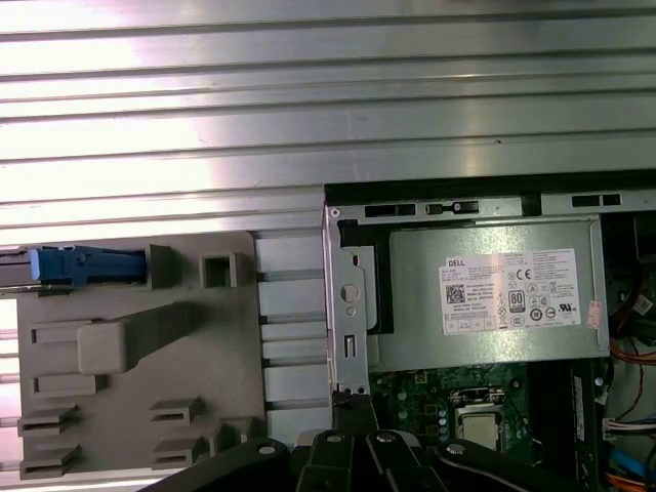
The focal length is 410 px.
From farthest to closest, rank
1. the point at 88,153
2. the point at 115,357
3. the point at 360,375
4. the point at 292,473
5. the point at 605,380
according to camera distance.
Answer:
1. the point at 88,153
2. the point at 605,380
3. the point at 115,357
4. the point at 360,375
5. the point at 292,473

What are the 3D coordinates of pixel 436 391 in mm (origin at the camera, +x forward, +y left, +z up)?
(357, -95, -124)

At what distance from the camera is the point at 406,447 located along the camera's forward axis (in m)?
0.104

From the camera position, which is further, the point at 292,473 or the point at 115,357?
the point at 115,357

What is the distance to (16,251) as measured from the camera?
0.728ft

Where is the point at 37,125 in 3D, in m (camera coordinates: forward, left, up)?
(0.378, 0.274, 0.118)

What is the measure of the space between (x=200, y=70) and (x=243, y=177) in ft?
0.365

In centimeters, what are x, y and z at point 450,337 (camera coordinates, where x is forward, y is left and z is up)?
(22.0, -6.7, -4.7)

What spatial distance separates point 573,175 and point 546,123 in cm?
20.9

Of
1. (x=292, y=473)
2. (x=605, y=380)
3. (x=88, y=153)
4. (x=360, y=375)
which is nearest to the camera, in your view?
(x=292, y=473)

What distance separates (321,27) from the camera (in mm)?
386

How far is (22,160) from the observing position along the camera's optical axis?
37.6 centimetres

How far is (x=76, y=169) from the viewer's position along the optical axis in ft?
1.237

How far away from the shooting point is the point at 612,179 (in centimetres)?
21.5

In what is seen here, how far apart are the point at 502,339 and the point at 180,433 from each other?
29.2 centimetres

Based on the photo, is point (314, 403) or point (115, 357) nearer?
point (115, 357)

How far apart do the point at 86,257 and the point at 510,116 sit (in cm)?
37.9

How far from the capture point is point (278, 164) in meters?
0.381

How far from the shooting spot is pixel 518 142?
38.7cm

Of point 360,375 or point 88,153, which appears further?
point 88,153

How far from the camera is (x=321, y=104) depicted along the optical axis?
0.384 meters

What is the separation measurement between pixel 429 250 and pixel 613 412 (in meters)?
0.277

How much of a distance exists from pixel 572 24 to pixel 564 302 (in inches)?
12.68
